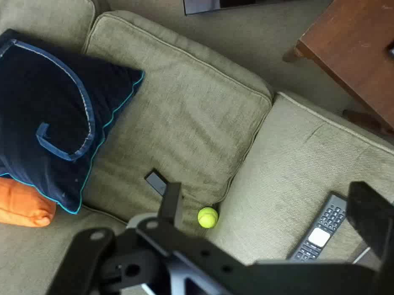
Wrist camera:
* **grip width for the tennis ball at 207,217:** 4.2 cm.
* **depth reading for the tennis ball at 207,217:** 61.0 cm.
